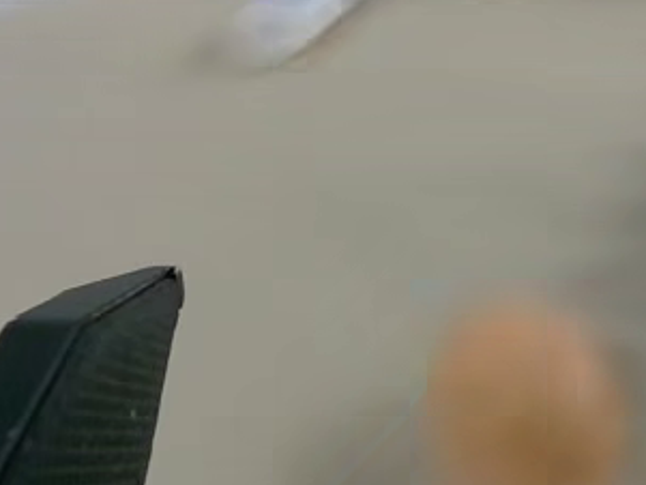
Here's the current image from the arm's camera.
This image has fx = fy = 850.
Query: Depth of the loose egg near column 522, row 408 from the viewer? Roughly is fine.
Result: 7 inches.
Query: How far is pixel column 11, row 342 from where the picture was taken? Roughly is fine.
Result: 3 inches.
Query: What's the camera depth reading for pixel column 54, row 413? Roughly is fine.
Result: 3 inches.
